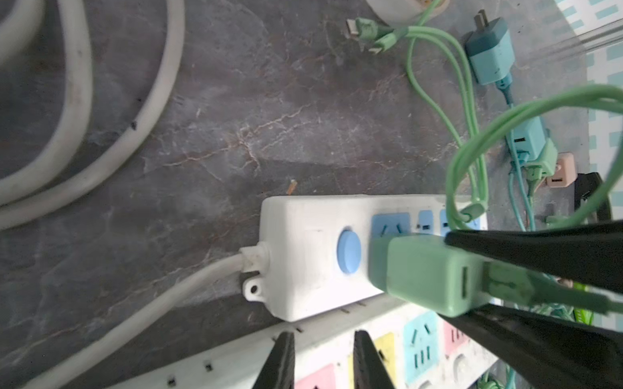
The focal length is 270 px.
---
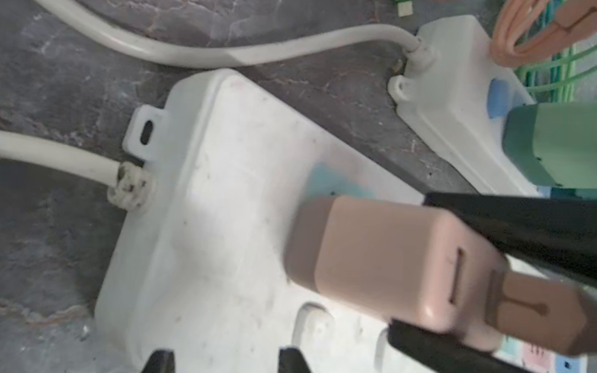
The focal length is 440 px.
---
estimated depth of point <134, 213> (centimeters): 12.5
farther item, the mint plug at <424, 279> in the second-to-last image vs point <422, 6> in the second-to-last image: point <422, 6> in the second-to-last image
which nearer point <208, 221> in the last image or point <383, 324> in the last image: point <208, 221> in the last image
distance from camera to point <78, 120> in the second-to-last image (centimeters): 8.8
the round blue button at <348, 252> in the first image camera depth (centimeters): 13.0
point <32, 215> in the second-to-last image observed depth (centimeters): 9.1
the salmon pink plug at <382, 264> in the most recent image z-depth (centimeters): 11.4
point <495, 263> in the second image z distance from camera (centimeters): 12.4
